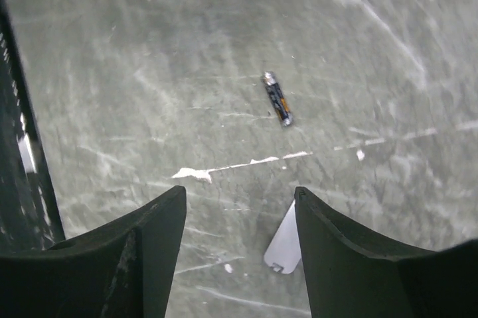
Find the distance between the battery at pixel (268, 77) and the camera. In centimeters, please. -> around 21.5 centimeters
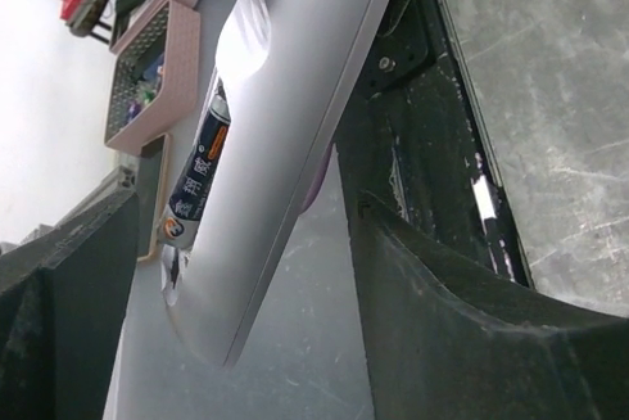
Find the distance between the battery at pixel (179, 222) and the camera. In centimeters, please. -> around 13.6 centimeters
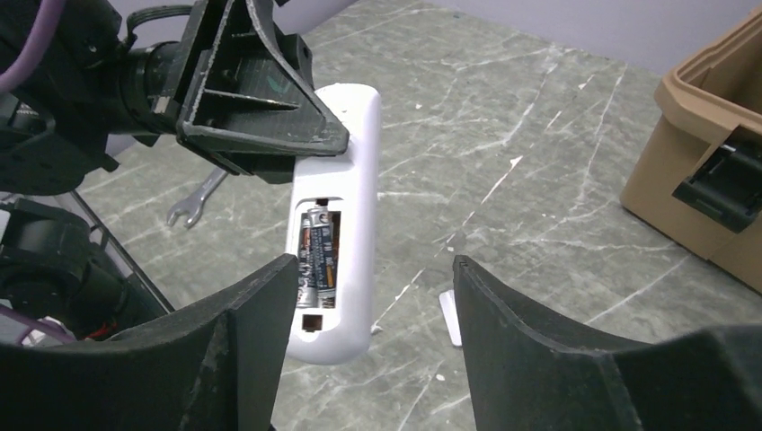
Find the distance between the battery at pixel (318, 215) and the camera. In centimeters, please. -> around 18.7 centimeters
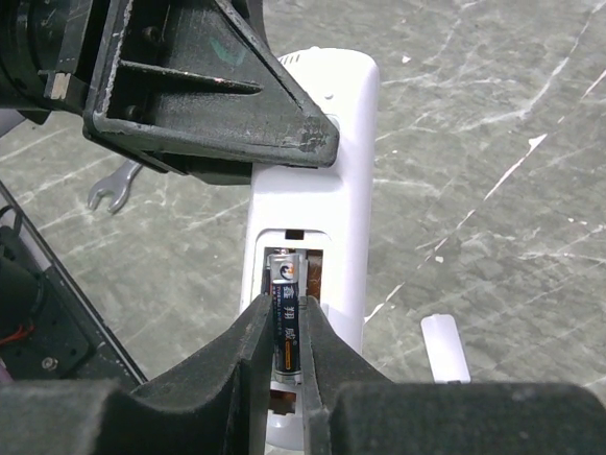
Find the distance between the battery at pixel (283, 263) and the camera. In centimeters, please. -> around 15.1 centimeters
